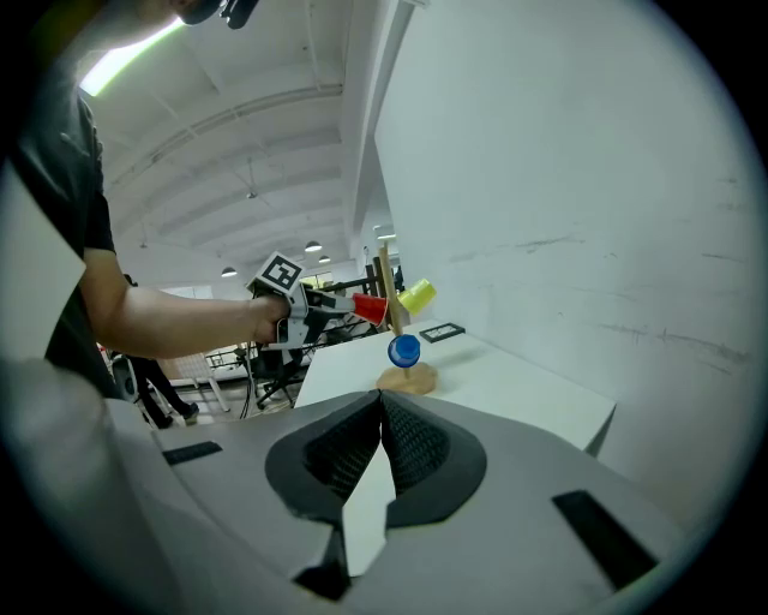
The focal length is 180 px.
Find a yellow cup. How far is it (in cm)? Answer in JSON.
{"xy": [414, 299], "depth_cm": 40.4}
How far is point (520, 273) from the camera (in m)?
0.37
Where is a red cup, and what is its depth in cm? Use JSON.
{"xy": [372, 308], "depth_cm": 40.1}
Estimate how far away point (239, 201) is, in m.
3.22
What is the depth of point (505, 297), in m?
0.44
